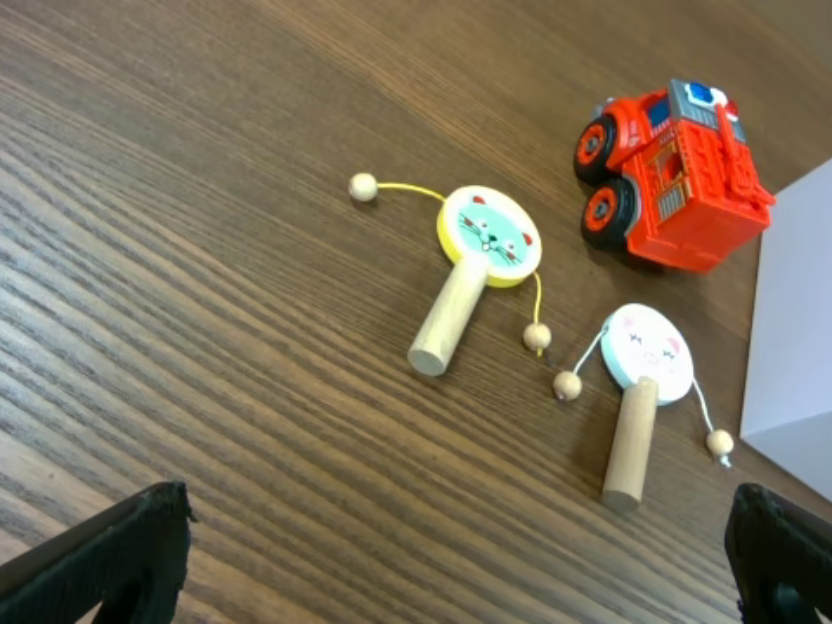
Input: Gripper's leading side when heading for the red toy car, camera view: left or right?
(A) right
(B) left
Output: (A)
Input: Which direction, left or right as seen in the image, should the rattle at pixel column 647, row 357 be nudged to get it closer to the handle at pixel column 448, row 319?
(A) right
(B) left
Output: (B)
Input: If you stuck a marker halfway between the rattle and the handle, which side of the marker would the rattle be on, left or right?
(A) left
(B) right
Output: (B)
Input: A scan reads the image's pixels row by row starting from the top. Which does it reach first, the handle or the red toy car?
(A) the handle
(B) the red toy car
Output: (B)
